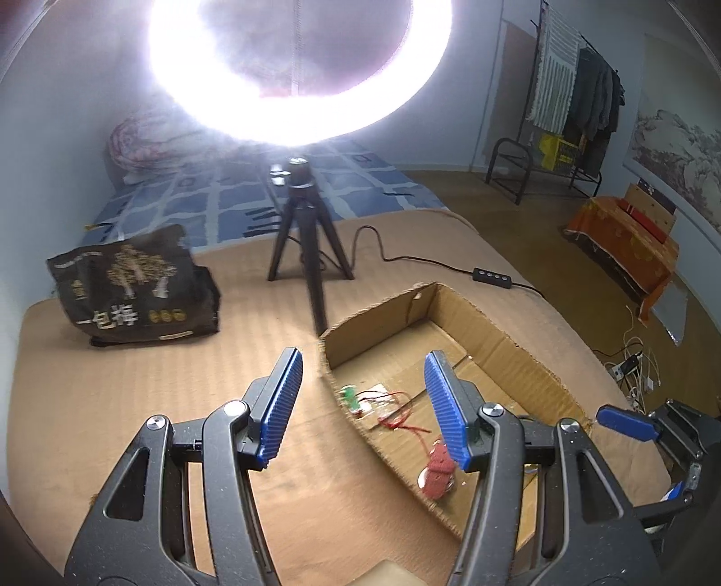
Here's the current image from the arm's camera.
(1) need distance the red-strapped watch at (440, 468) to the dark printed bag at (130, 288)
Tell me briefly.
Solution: I get 35.4 centimetres.
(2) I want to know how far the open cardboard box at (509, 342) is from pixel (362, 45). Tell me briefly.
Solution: 31.8 centimetres or so.
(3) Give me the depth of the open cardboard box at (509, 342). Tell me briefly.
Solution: The open cardboard box at (509, 342) sits about 25.9 centimetres away.
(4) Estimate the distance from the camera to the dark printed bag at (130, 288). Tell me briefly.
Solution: Its depth is about 23.6 centimetres.
